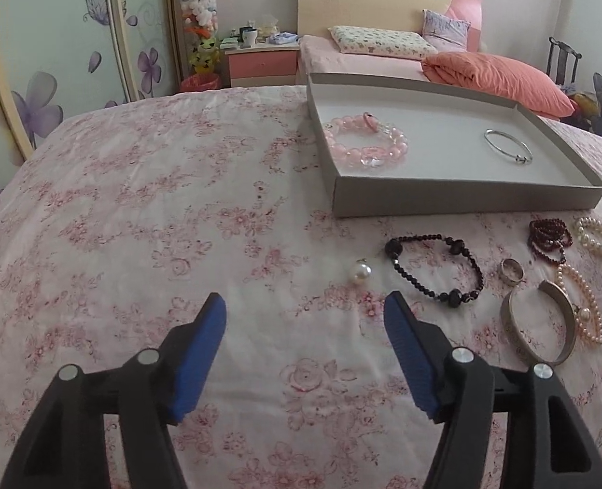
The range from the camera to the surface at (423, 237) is 18.3cm.
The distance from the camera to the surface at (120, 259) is 17.0cm.
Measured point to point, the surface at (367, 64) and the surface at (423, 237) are 148.4cm apart.
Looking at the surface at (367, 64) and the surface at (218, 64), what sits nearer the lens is the surface at (367, 64).
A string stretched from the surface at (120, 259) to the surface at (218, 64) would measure 195.6cm.
